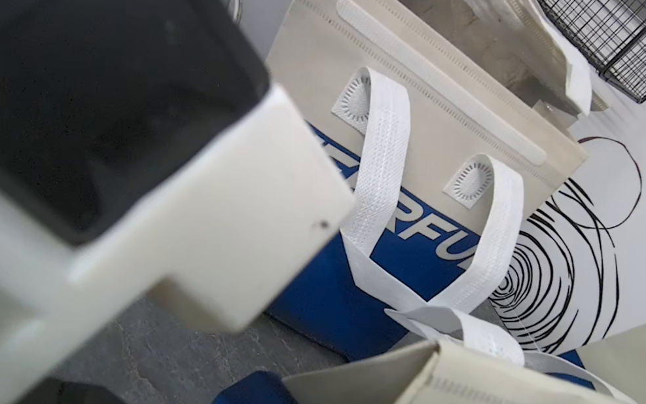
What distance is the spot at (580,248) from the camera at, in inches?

22.4 in

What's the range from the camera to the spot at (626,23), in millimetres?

506 mm

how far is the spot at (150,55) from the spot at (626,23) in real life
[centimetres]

63.0 cm

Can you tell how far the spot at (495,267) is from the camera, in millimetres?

234 mm

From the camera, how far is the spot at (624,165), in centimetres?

53.4 cm

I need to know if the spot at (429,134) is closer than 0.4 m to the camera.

Yes

